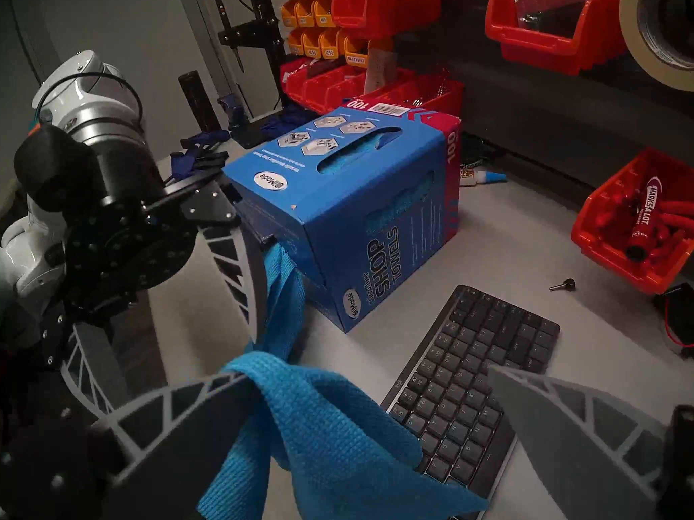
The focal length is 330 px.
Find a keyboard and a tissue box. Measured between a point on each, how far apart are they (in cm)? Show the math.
Keyboard: at (443, 399), depth ≈ 31.8 cm
Tissue box: at (357, 191), depth ≈ 30.9 cm
Difference in the image plane ≈ 22.0 cm
Depth difference = 31.8 - 30.9 = 0.9 cm
Straight-line distance = √(difference in the image plane² + depth difference²) = √(22.0² + 0.9²) = 22.0 cm
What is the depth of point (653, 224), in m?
0.267
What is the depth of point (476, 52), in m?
0.477
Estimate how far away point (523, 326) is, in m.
0.360
